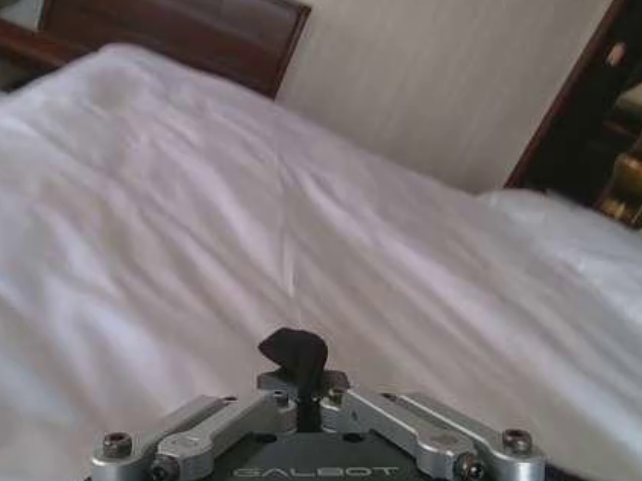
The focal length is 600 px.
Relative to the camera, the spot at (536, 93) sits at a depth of 3.55 meters.
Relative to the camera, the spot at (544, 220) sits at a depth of 1.50 meters.
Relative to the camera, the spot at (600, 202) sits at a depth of 2.56 meters.
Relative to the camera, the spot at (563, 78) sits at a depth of 3.54 meters.
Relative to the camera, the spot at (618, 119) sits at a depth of 3.44 meters.
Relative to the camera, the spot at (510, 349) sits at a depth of 0.72 meters.
